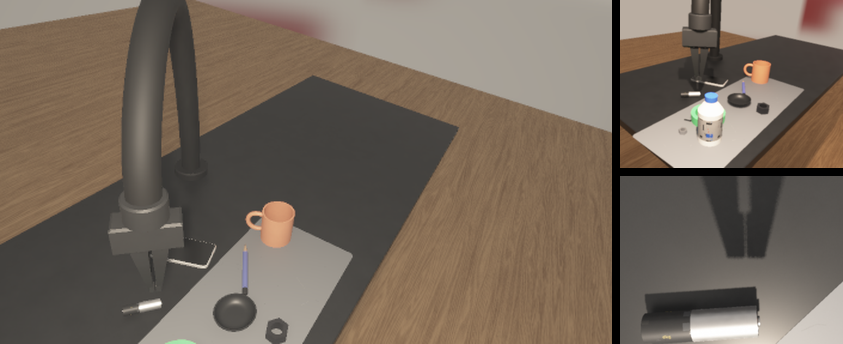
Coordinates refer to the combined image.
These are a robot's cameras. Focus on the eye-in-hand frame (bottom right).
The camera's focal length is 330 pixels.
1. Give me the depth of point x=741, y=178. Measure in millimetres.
184 mm
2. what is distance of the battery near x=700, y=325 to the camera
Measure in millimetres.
182 mm
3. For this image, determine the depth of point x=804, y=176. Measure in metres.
0.182 m
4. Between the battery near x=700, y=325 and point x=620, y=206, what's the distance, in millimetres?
79 mm
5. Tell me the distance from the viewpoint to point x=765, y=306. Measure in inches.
7.7 in
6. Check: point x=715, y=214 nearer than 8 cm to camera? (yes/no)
no
